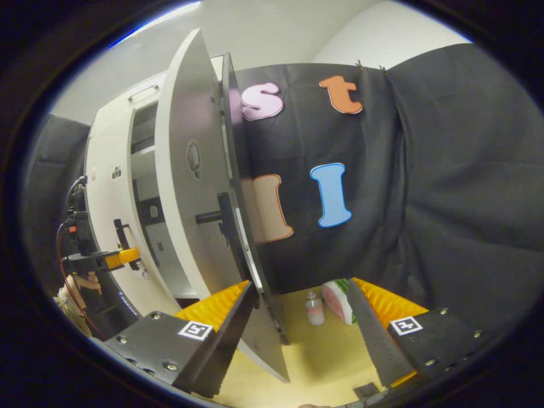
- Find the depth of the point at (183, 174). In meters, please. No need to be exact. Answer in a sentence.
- Relative to the camera, the point at (183, 174) sits at a depth of 0.14 meters.
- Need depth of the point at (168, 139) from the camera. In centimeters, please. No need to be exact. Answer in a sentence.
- In this image, the depth of the point at (168, 139) is roughly 12 centimeters.
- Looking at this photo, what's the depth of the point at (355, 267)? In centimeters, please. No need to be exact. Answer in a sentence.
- In this image, the depth of the point at (355, 267) is roughly 80 centimeters.
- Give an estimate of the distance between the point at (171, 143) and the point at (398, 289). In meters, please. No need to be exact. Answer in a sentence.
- The point at (171, 143) and the point at (398, 289) are 1.20 meters apart.
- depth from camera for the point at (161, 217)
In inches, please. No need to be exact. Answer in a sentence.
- In camera coordinates, the point at (161, 217) has a depth of 24 inches.
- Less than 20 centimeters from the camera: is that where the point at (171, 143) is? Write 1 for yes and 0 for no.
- 1
